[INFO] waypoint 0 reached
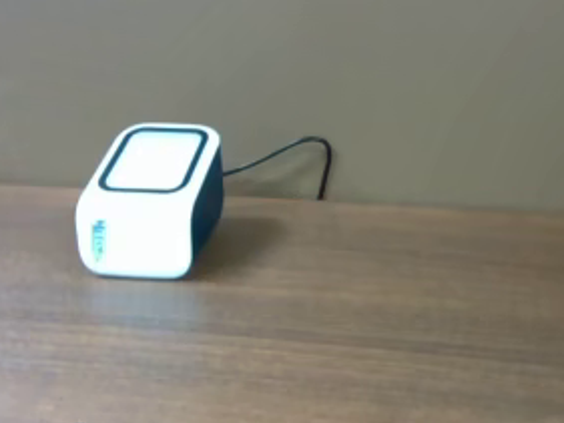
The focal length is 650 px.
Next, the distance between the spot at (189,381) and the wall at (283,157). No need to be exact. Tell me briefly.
Close to 288 millimetres.
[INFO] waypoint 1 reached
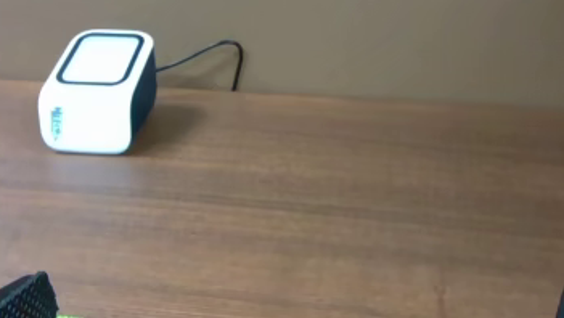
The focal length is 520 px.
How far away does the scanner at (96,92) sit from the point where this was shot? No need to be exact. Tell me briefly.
About 487 millimetres from the camera.
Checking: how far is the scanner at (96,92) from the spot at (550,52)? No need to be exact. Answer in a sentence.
I get 486 millimetres.
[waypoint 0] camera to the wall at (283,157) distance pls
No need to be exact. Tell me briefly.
Close to 643 millimetres.
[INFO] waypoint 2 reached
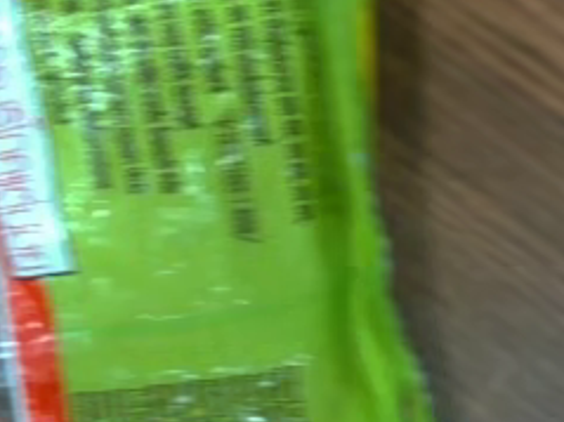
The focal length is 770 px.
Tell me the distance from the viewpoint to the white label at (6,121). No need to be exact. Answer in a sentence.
The camera is 117 millimetres from the white label at (6,121).
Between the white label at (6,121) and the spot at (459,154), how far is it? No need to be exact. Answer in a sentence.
The distance is about 81 millimetres.
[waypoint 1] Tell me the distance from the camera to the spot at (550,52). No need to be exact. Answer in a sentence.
The depth is 568 millimetres.
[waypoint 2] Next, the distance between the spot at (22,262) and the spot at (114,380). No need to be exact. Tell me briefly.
About 25 millimetres apart.
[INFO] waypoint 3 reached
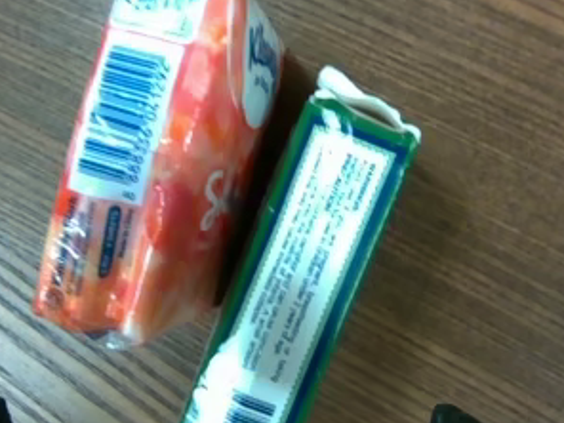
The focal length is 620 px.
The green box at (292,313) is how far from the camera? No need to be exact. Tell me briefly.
Looks like 129 millimetres.
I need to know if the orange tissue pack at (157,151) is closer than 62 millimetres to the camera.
no
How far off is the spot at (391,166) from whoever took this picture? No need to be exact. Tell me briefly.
Roughly 126 millimetres from the viewpoint.
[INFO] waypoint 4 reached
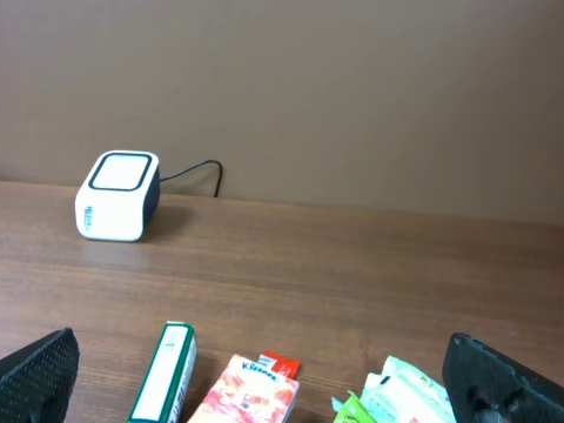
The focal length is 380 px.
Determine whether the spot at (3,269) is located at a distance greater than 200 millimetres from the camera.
yes
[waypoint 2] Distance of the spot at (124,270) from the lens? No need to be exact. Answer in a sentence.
I'd say 121 millimetres.
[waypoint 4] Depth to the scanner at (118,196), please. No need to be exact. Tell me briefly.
Looks like 473 millimetres.
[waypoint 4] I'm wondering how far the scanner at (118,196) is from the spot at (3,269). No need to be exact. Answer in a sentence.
They're about 153 millimetres apart.
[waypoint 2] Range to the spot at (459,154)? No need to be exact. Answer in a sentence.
It's roughly 148 millimetres from the lens.
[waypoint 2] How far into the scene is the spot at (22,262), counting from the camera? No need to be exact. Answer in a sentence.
It's 120 millimetres away.
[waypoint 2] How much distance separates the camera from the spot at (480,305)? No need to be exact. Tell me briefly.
Close to 151 millimetres.
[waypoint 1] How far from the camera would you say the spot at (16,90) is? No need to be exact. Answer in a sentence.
I'd estimate 633 millimetres.
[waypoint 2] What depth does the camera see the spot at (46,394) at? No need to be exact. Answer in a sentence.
It's about 123 millimetres away.
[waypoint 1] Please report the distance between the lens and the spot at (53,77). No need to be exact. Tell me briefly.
Maybe 501 millimetres.
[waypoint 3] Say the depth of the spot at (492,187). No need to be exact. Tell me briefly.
155 millimetres or so.
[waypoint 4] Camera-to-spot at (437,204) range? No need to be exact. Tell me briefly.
Approximately 629 millimetres.
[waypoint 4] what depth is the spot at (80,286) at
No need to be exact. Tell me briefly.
Roughly 403 millimetres.
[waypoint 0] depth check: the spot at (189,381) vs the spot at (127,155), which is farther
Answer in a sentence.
The spot at (127,155) is the farther one.
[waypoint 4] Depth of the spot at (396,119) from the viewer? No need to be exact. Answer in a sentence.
The spot at (396,119) sits about 573 millimetres away.
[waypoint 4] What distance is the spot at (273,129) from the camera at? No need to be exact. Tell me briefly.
Close to 592 millimetres.
